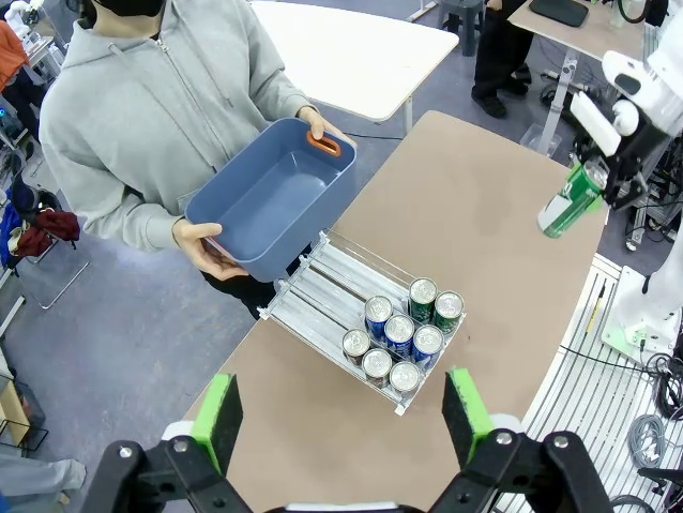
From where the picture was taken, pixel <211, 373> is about 171.9 centimetres away.
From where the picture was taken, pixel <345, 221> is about 93.9 centimetres away.
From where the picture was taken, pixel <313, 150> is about 74.7 centimetres away.
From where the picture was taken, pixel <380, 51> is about 127.4 centimetres away.
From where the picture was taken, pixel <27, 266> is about 224.9 centimetres away.
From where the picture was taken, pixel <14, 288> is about 217.3 centimetres away.
